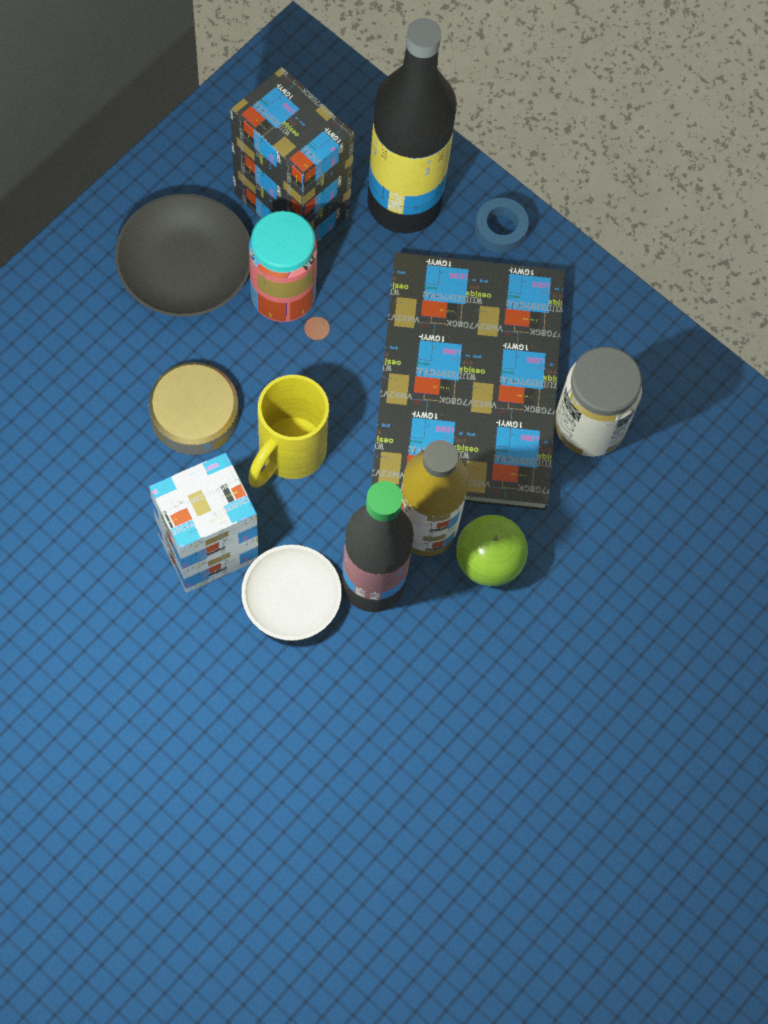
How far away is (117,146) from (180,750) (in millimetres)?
892

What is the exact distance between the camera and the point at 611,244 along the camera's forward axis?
2.997 m

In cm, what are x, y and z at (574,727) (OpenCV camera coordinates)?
(17.6, 19.9, 184.0)

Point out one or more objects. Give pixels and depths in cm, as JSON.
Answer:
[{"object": "box", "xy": [205, 522], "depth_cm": 175.1}, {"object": "bottle", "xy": [377, 550], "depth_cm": 172.2}]

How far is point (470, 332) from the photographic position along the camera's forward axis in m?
1.952

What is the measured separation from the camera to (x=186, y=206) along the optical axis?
198.4cm

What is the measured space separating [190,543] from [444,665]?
0.277m

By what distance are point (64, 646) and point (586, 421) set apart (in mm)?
528

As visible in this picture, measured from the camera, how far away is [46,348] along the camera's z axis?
1944mm

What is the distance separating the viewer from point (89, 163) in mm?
2372

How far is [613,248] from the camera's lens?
2995 mm

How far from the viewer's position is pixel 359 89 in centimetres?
205.9

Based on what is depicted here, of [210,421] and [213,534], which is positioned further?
[210,421]

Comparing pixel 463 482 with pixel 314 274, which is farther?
pixel 314 274

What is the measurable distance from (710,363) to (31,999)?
2.903ft

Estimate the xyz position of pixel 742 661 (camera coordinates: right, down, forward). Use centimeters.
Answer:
(33.7, 14.1, 186.9)

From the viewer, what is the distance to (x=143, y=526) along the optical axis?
1.887 meters
